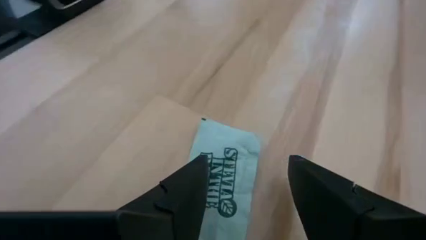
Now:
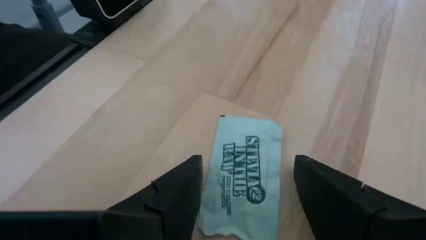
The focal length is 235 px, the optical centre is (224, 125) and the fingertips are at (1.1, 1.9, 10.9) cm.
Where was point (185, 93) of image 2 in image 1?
[139, 96]
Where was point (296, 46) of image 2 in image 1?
[256, 57]
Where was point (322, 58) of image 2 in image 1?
[279, 70]
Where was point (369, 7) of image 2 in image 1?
[326, 26]
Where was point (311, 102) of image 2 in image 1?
[265, 110]
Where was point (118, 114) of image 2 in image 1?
[61, 113]
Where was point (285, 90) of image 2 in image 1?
[241, 98]
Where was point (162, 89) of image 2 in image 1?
[112, 90]
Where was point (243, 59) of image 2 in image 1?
[202, 65]
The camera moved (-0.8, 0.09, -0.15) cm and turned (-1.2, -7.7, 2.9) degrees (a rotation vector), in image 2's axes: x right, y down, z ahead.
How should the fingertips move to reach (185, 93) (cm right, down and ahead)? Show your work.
Same point in image 1: (139, 96)
Lens distortion: small, but the parallax is too slight for a reliable depth
Depth by eye ≈ 13.8 cm
Right of the camera = (x - centre x) · depth / focal length = (185 - 224) · 13.8 / 235 = -2.3 cm
Down from the camera = (y - centre y) · depth / focal length = (93 - 125) · 13.8 / 235 = -1.9 cm
Offset = (right, down, depth) - fingertips = (-2.3, -1.9, 13.8) - (1.1, 1.9, 10.9) = (-3.4, -3.8, 2.9) cm
Between the fingers? no
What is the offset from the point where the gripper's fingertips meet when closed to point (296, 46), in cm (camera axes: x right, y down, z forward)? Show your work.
Same point in image 1: (256, 57)
Lens distortion: small
Without the rotation = (256, 57) rotated by (1.2, 7.7, -2.9) degrees = (285, 47)
Parallax in x = 285 - 296 = -11 px
Pixels from centre = 285 - 224 = 61 px
Depth = (focal length · move right - pixels from centre · move ahead) / parallax = (235 · (-0.8) - 61 · (-0.15)) / (-11) = (-188 - (-9.15)) / (-11) = -178.85 / (-11) = 16.3 cm
Right of the camera = (x - centre x) · depth / focal length = (296 - 224) · 16.3 / 235 = 5.0 cm
Down from the camera = (y - centre y) · depth / focal length = (46 - 125) · 16.3 / 235 = -5.5 cm
Offset = (right, down, depth) - fingertips = (5.0, -5.5, 16.3) - (1.1, 1.9, 10.9) = (3.9, -7.4, 5.4) cm
Between the fingers? no
